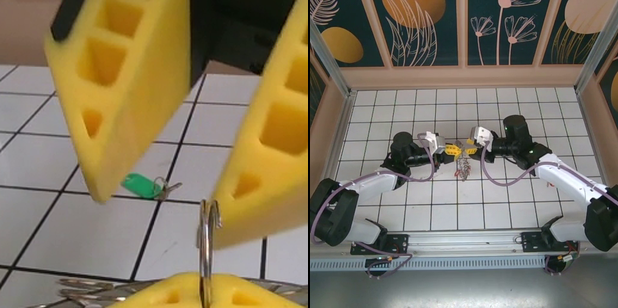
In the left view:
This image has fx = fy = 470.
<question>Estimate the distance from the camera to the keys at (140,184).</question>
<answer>Close to 0.472 meters.</answer>
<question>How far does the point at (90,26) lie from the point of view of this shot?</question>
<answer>About 0.112 meters from the camera.</answer>
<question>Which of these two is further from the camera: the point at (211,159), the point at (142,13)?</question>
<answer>The point at (211,159) is the more distant one.</answer>
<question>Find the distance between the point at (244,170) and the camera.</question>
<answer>Roughly 0.099 meters from the viewpoint.</answer>
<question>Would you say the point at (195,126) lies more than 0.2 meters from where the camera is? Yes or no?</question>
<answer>Yes.</answer>
